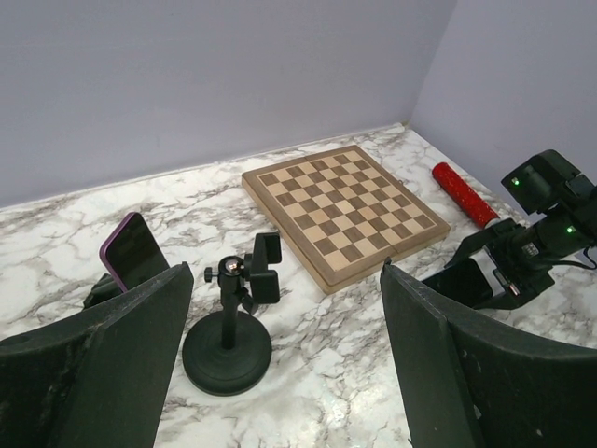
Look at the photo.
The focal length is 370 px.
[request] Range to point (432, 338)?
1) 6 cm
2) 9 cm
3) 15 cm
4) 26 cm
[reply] 2
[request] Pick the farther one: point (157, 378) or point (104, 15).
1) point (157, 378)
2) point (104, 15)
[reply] 2
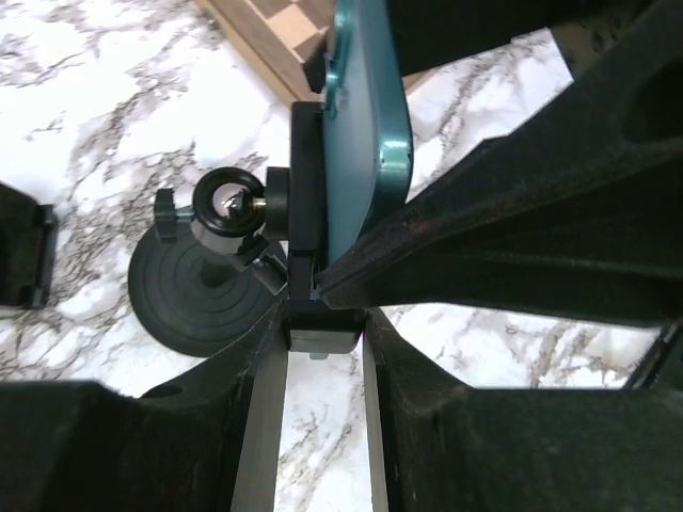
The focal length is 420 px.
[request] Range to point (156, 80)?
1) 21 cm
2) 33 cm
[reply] 2
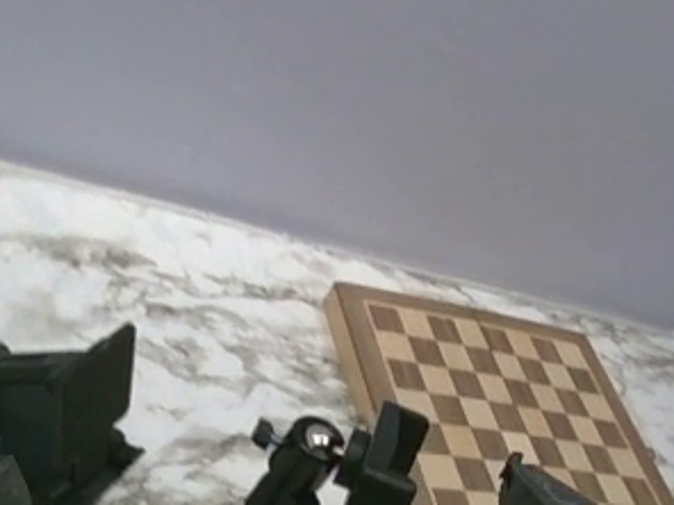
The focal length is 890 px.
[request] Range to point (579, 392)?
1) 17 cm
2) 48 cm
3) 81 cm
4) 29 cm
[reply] 3
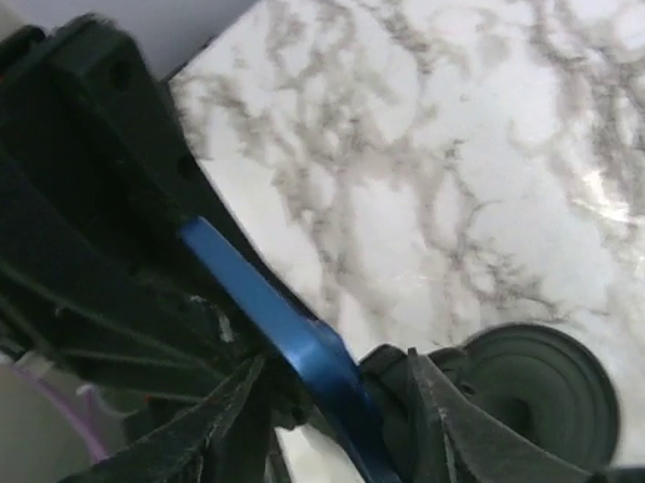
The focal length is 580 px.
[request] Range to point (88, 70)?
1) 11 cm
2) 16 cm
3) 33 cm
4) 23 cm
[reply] 2
